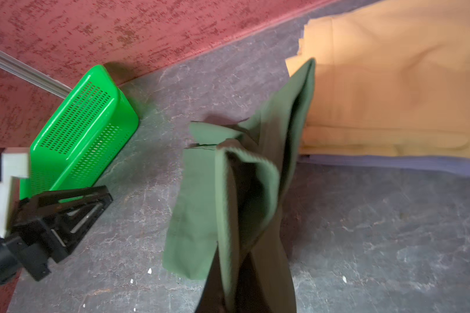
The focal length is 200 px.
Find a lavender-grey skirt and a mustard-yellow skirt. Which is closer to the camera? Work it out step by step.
Lavender-grey skirt: pixel (391, 163), depth ≈ 25.2 cm
Mustard-yellow skirt: pixel (401, 91), depth ≈ 21.7 cm
Comparison: 21.7 < 25.2
Answer: mustard-yellow skirt
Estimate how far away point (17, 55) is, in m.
0.611
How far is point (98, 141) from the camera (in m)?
0.470
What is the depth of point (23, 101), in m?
0.656
